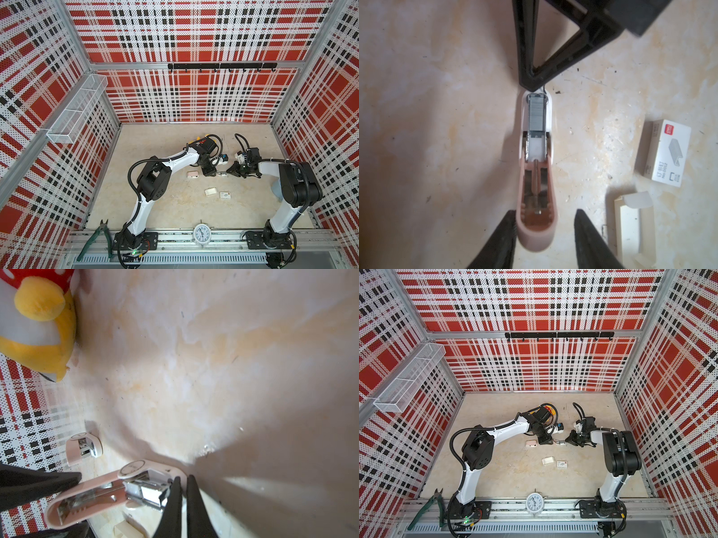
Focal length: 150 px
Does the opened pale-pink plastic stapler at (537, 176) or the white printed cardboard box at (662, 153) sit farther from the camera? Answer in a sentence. The white printed cardboard box sits farther back.
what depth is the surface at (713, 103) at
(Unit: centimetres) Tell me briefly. 15.4 cm, roughly.
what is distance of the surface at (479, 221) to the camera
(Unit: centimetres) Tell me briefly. About 14.1 cm.
